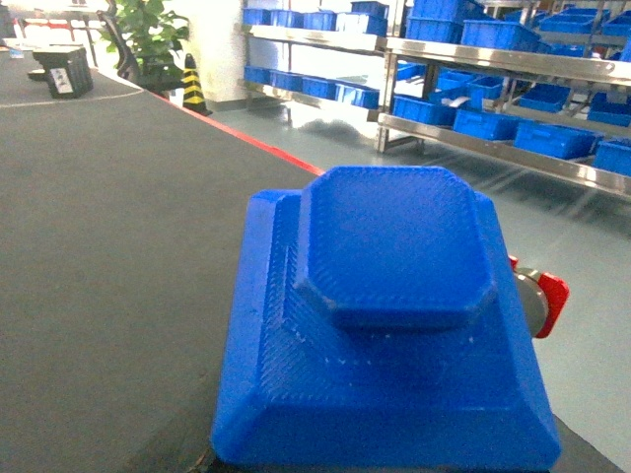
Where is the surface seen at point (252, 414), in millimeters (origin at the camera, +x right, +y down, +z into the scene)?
(-11, 26, 61)

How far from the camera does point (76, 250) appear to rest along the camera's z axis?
0.50 meters

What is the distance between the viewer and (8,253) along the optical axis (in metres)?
0.49

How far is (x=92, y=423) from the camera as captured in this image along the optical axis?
0.30m

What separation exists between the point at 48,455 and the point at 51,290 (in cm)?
21.1

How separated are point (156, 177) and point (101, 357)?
1.487 ft

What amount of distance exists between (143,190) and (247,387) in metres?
0.69

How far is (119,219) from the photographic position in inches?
22.92

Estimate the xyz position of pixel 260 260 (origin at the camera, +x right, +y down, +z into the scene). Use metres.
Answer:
(-0.011, 0.002, 0.069)

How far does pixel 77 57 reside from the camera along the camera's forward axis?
1252mm

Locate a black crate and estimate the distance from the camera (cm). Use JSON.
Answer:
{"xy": [64, 71], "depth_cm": 119.7}

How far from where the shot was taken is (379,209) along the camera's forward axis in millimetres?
66

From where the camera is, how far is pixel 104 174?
0.73 m

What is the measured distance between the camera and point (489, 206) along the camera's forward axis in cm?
8.0

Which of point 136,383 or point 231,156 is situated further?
point 231,156

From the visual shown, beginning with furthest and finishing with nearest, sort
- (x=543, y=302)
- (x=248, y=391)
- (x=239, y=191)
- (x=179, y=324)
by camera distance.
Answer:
(x=239, y=191) > (x=543, y=302) > (x=179, y=324) > (x=248, y=391)

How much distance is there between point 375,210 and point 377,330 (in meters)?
0.02

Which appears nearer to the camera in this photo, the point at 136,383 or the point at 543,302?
the point at 136,383
